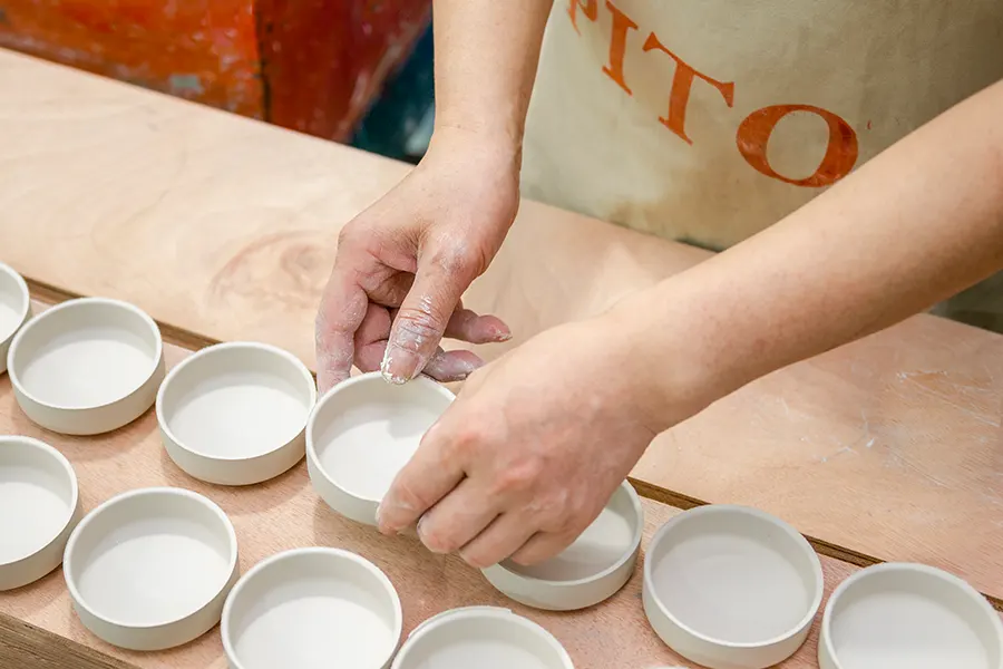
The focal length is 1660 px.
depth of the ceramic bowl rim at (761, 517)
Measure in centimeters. 89.2
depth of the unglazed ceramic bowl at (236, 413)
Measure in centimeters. 95.4
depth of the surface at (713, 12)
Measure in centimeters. 97.7
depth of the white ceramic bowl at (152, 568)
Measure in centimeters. 88.2
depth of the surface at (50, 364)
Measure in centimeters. 96.8
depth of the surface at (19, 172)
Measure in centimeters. 109.6
